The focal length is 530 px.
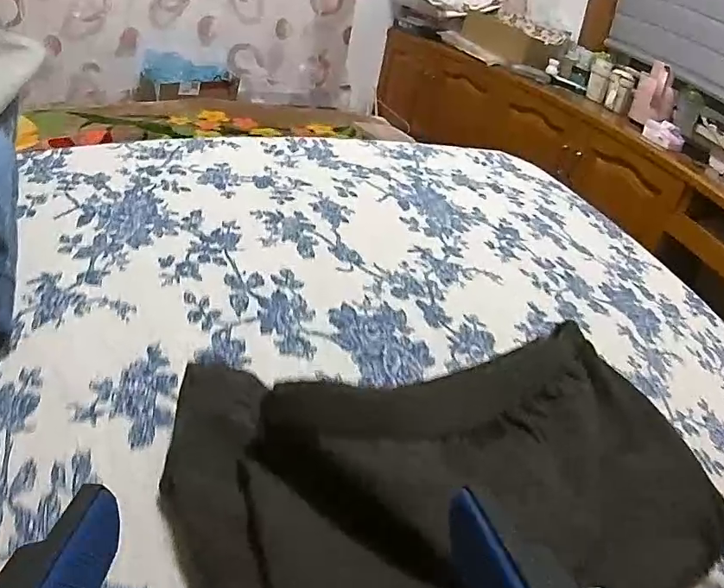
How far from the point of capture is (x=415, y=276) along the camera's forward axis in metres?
0.317

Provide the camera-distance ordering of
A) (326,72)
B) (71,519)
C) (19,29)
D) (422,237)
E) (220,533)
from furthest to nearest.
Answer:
(326,72), (19,29), (422,237), (220,533), (71,519)

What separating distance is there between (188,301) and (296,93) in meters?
2.101

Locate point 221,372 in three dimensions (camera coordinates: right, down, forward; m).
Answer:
(-0.054, 0.030, 0.202)

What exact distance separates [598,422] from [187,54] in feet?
6.746

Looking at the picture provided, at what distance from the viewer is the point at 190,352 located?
0.220 m

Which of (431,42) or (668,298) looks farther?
(431,42)

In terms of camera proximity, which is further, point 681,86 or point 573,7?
point 573,7

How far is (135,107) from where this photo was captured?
4.160 feet

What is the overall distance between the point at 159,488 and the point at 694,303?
1.472ft

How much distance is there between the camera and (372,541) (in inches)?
6.06

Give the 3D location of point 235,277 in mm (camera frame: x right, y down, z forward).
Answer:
(-65, -9, 274)

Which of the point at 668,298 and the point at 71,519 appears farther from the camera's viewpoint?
the point at 668,298

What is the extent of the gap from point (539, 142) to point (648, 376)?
4.973 feet

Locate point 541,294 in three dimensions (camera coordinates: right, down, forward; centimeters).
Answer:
(11.7, -0.2, 33.7)

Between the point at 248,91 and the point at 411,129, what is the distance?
692 mm

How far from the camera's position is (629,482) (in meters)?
0.199

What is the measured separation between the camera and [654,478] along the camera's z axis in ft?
0.657

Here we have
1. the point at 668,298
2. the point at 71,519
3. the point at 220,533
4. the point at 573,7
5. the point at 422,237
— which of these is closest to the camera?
the point at 71,519

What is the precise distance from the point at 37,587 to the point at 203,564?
8.8cm

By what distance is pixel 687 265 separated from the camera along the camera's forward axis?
1.343m

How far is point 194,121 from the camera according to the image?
4.093ft

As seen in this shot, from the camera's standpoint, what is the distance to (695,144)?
148.1 centimetres
